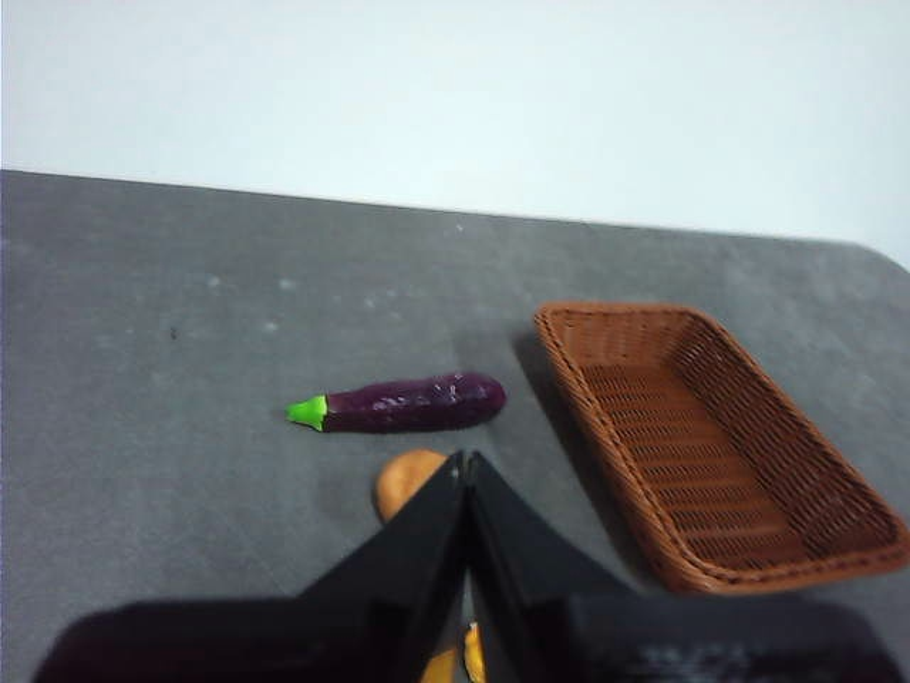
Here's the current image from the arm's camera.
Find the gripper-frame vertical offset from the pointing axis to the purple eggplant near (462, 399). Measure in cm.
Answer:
15 cm down
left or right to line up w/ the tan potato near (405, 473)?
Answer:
left
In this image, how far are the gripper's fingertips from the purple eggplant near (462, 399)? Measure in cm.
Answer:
37 cm
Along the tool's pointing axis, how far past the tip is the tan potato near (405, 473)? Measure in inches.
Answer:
9 in
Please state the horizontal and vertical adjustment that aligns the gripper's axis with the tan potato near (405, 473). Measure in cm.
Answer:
4 cm left, then 15 cm down
